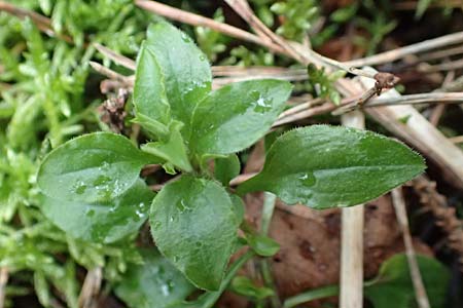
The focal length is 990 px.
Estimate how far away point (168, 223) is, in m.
0.170
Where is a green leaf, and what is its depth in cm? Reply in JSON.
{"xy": [334, 166], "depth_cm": 17.5}
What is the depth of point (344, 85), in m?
0.206
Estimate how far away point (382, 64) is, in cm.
22.0
